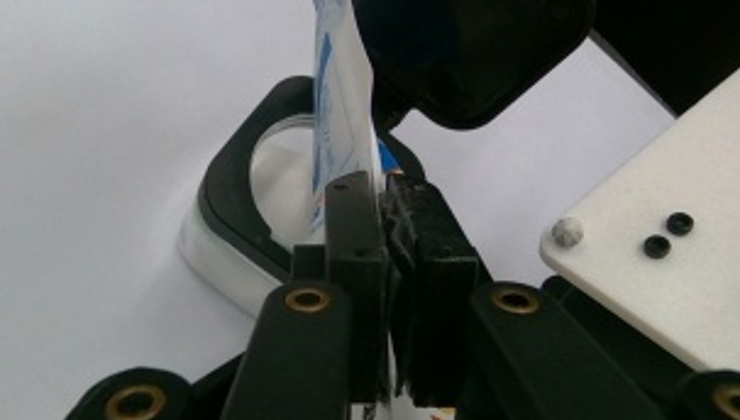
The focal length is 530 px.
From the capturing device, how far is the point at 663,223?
0.144 metres

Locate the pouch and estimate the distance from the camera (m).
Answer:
[338, 101], 0.134 m

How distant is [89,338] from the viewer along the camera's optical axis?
0.706 feet

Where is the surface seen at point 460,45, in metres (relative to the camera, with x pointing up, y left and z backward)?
(0.059, -0.032, -0.192)

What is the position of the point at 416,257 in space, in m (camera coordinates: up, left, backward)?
(-0.008, -0.007, -0.086)

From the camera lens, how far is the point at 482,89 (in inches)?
7.87

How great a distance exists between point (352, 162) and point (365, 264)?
0.162ft

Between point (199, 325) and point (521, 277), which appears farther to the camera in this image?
point (521, 277)

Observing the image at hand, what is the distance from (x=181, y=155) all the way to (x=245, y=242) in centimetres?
10.4

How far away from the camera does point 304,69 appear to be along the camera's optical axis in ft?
1.009

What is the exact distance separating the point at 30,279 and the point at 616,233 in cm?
22.0

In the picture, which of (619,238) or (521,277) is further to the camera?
(521,277)

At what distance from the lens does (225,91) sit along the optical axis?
0.922 ft

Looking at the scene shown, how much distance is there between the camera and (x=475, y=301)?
0.076 meters

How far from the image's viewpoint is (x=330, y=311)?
0.072m

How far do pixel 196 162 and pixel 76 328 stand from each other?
95 mm

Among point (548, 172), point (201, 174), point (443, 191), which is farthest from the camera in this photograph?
point (548, 172)

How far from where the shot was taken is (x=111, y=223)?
0.767ft
